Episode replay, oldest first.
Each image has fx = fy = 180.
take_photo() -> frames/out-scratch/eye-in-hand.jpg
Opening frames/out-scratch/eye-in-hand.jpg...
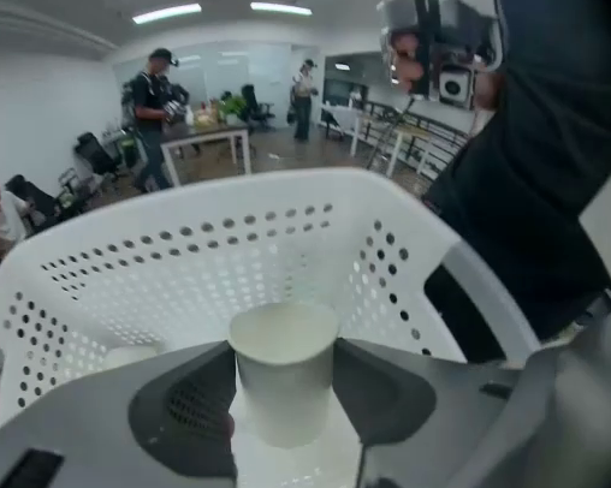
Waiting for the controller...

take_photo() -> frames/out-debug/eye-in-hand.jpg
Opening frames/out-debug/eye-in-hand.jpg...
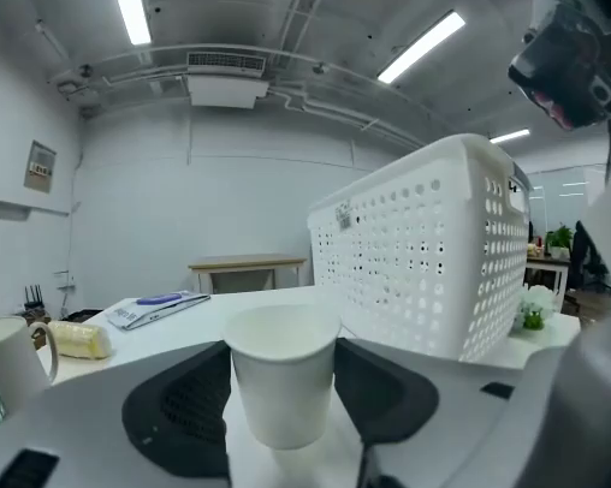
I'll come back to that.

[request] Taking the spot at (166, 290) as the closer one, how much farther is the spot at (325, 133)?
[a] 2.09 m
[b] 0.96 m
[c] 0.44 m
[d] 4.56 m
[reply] b
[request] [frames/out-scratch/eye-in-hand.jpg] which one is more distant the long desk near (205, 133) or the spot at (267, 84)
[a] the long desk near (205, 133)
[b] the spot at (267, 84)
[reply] b
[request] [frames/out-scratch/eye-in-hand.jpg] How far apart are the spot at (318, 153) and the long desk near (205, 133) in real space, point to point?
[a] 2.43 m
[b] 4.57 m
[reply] a
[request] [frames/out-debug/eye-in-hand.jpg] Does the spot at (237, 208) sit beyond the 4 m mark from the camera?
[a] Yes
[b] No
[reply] b
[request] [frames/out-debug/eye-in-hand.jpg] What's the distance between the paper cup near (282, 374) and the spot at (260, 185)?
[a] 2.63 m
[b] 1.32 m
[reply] a
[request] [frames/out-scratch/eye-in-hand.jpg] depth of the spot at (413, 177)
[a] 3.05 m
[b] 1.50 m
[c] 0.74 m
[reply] a
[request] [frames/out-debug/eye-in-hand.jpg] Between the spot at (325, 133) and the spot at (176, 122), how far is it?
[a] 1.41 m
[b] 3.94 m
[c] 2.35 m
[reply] c
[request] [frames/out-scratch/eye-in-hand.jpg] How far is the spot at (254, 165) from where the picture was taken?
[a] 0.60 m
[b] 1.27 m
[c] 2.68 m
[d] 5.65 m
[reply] c
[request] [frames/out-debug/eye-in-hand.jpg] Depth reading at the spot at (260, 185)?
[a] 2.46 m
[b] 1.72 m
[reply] a
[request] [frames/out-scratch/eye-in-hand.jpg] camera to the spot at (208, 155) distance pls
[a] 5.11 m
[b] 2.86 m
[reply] b
